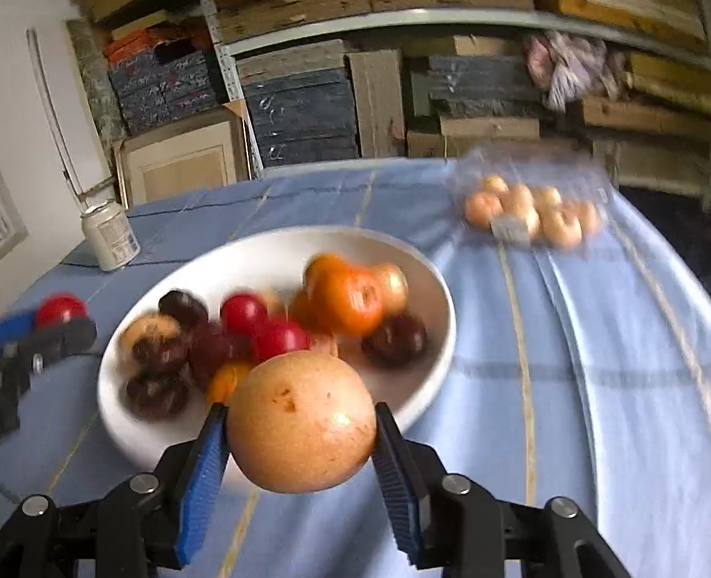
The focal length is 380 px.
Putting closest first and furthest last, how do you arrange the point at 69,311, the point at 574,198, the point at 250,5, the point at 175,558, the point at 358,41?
1. the point at 175,558
2. the point at 69,311
3. the point at 574,198
4. the point at 250,5
5. the point at 358,41

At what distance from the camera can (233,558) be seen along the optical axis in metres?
0.149

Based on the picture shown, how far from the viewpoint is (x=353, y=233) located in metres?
0.338

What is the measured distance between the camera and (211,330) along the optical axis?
0.231m

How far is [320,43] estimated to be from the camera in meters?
1.100

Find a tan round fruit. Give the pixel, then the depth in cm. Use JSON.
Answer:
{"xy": [302, 422], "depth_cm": 9.2}

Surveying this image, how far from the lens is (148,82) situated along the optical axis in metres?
1.261

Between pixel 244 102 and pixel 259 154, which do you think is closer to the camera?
pixel 244 102

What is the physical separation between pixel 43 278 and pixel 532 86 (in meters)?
1.412

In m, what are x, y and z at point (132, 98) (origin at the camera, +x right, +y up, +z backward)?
(-0.948, 0.887, -1.306)

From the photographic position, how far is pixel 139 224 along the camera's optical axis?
571 mm

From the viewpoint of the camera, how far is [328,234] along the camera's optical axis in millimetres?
347

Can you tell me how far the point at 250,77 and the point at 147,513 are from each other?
1.447 meters

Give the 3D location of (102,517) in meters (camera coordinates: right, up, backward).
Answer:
(-0.048, -0.044, -0.050)

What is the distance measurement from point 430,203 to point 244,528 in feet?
1.315

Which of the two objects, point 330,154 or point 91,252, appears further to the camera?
point 330,154

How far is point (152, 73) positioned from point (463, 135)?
1.273m

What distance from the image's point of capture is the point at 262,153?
4.463 ft
